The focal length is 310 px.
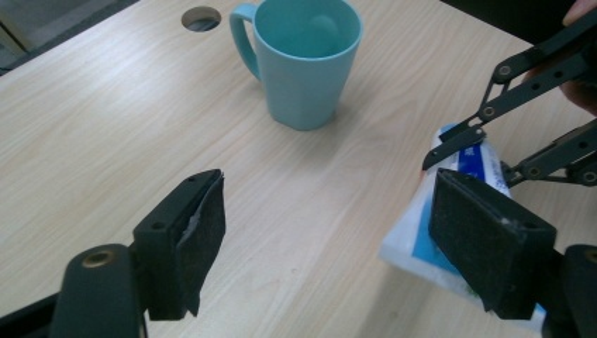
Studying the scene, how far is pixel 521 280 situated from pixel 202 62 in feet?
1.162

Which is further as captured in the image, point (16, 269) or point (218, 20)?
point (218, 20)

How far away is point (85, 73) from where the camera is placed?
0.333 m

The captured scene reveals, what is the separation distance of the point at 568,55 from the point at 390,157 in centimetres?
16.1

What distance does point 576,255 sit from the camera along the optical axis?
0.061 meters

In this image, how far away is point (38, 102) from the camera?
0.313 metres

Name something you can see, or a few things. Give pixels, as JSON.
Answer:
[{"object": "tube", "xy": [423, 233]}, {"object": "mug", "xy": [306, 59]}]

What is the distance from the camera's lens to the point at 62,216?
259 millimetres

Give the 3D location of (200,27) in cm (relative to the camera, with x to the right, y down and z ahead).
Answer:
(-12.5, -18.3, 39.4)

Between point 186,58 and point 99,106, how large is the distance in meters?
0.106

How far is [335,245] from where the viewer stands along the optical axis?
260mm

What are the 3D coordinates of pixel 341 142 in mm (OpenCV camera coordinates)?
(45, -26, 308)

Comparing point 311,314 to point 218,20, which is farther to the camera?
point 218,20

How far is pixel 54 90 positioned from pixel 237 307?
0.297m

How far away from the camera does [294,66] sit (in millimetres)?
225

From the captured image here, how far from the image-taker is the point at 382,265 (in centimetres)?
25.5

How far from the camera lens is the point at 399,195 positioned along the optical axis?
28.6 centimetres

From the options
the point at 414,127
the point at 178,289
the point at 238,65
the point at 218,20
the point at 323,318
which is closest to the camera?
the point at 178,289
